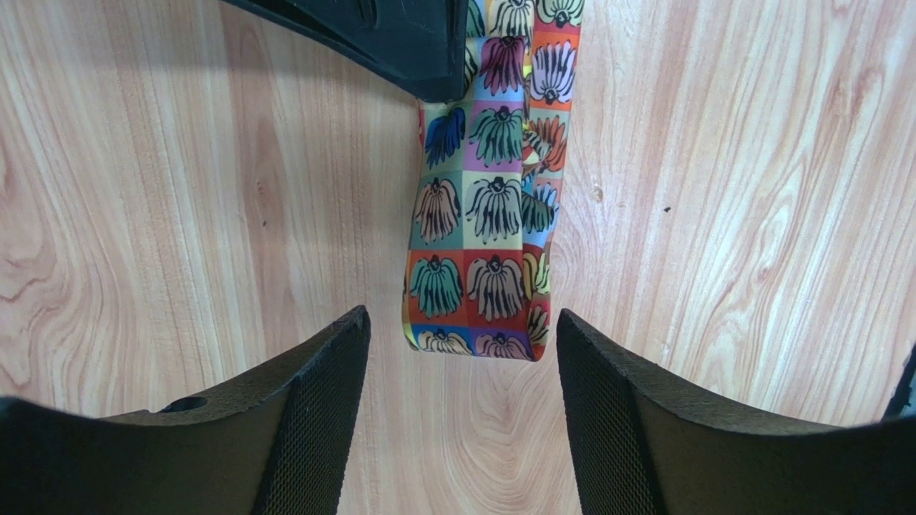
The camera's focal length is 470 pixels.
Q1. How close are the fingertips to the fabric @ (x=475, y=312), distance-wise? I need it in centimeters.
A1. 1.3 cm

